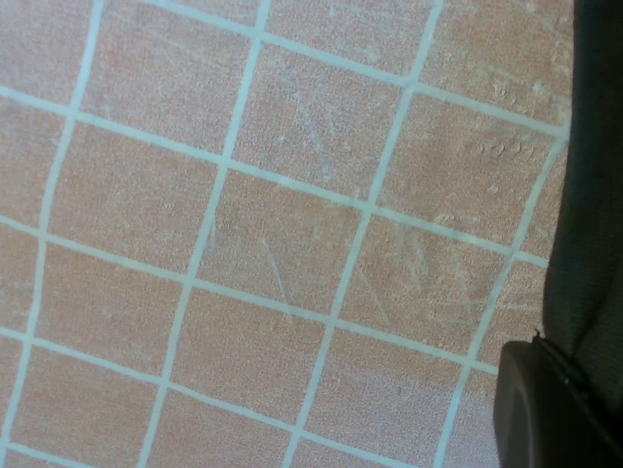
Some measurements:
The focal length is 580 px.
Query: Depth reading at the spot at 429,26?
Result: 17.5 cm
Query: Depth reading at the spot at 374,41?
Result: 17.7 cm
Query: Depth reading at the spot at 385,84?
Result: 17.9 cm
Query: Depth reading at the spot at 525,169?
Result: 18.2 cm
